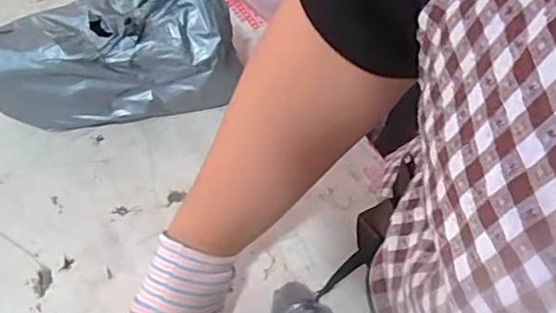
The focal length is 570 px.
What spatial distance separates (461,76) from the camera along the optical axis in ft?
0.741

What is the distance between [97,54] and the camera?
55.2 cm

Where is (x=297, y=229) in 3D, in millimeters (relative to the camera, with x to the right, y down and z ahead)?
(18, 71, 541)

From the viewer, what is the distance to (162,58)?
563 millimetres

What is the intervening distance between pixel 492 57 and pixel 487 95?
0.013 metres

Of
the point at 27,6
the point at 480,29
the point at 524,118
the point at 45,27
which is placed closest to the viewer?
the point at 524,118

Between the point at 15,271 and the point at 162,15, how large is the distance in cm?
28.4

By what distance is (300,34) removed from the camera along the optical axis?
0.344 meters

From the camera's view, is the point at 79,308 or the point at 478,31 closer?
the point at 478,31

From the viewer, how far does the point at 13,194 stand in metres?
0.567

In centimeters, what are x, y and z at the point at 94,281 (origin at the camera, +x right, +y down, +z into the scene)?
(-17.2, 11.7, 51.6)

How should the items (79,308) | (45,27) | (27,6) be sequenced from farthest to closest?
(27,6)
(45,27)
(79,308)

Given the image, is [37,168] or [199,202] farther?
[37,168]

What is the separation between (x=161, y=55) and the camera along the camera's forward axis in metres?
0.561

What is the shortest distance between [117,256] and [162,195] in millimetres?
76

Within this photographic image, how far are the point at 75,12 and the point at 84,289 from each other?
0.276 metres

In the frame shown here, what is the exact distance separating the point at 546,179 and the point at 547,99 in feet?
0.082

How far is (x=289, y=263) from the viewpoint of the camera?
52.5 centimetres

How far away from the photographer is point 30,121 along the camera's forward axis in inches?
23.74

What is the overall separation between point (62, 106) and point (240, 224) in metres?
0.282

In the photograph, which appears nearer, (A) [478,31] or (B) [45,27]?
(A) [478,31]

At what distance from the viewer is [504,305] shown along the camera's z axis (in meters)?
0.197

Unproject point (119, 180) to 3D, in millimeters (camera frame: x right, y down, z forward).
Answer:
(-165, 26, 579)
